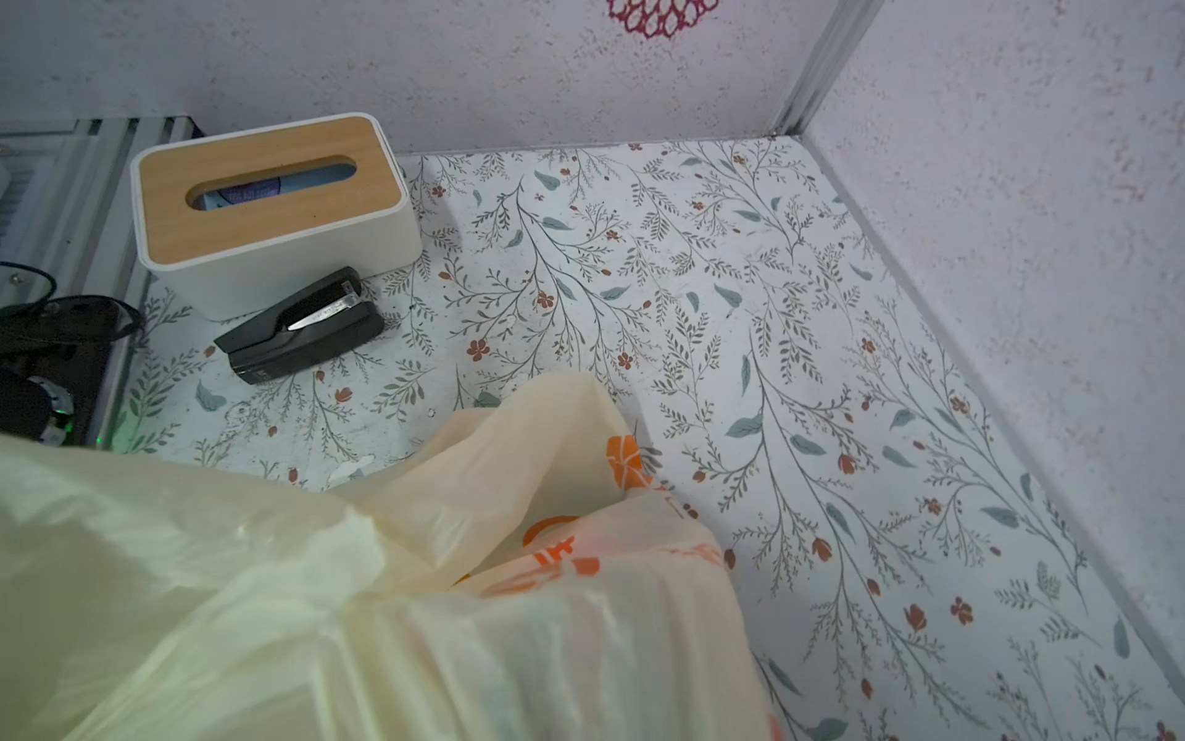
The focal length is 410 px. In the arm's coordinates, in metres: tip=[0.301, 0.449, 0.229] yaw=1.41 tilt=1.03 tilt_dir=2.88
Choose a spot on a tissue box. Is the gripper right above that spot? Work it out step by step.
Tissue box: pixel (270, 193)
Where the gripper would land: (537, 624)
Error right in the picture: about -0.238 m
Error up in the picture: about 0.272 m
Picture right, in the arm's axes = (cos(yaw), sin(yaw)) = (cos(1.41), sin(1.41)) = (0.160, 0.987)
Picture up, in the arm's axes = (-sin(yaw), cos(yaw)) = (-0.987, 0.160)
Move = error right * picture right + error up * picture up = -0.238 * (0.160, 0.987) + 0.272 * (-0.987, 0.160) = (-0.307, -0.191) m
Goal = tip + move = (0.301, 0.449) + (-0.307, -0.191) = (-0.006, 0.258) m
Length of the move = sqrt((-0.307)^2 + (-0.191)^2) = 0.362 m
Lined up (within 0.02 m)? 0.362 >= 0.02, so no
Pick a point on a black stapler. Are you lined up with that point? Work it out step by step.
Black stapler: pixel (301, 326)
Where the gripper would land: (537, 624)
Error right in the picture: about -0.190 m
Error up in the picture: about 0.175 m
Picture right, in the arm's axes = (cos(yaw), sin(yaw)) = (cos(1.41), sin(1.41)) = (0.160, 0.987)
Picture up, in the arm's axes = (-sin(yaw), cos(yaw)) = (-0.987, 0.160)
Move = error right * picture right + error up * picture up = -0.190 * (0.160, 0.987) + 0.175 * (-0.987, 0.160) = (-0.203, -0.160) m
Goal = tip + move = (0.301, 0.449) + (-0.203, -0.160) = (0.098, 0.289) m
Length of the move = sqrt((-0.203)^2 + (-0.160)^2) = 0.258 m
Lined up (within 0.02 m)? 0.258 >= 0.02, so no
